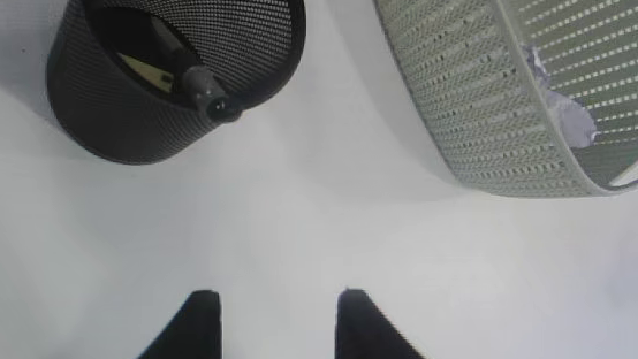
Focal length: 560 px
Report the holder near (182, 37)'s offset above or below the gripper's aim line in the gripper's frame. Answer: 1.6 inches up
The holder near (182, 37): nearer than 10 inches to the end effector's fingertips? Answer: yep
